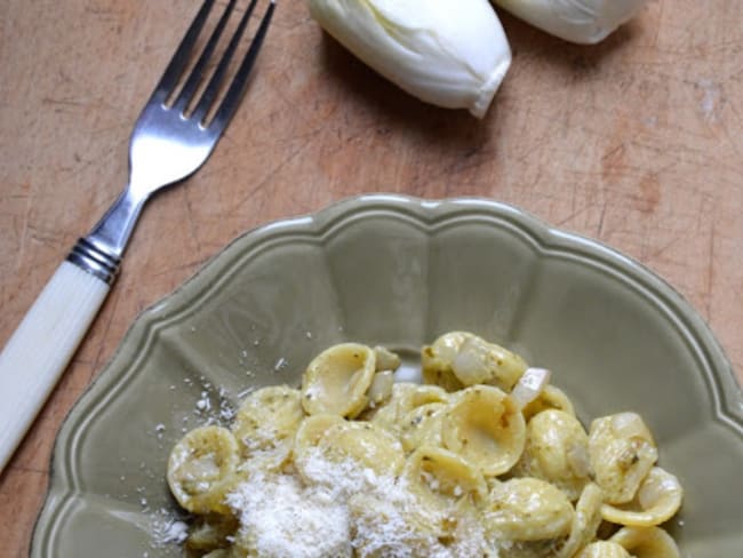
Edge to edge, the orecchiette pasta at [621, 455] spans 0.019 metres.
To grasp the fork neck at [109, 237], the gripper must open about 0.011 metres.
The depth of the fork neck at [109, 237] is 0.467 metres.
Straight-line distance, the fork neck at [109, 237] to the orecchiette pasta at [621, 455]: 0.165 metres.
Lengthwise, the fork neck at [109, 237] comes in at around 0.028 metres.
